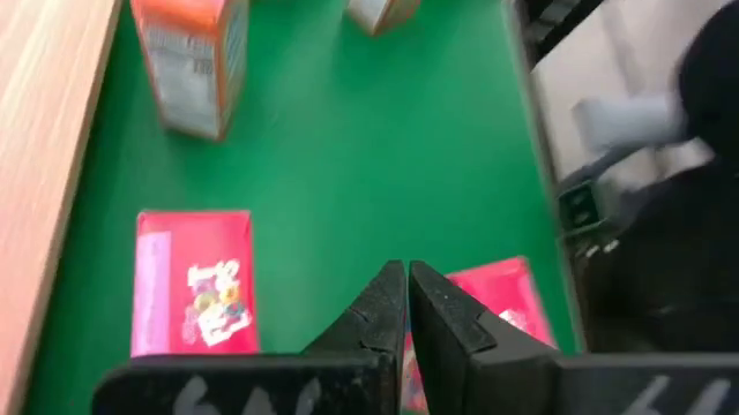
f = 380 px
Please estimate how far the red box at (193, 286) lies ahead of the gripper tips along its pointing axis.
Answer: ~18 mm
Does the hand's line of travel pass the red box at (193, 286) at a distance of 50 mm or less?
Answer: no
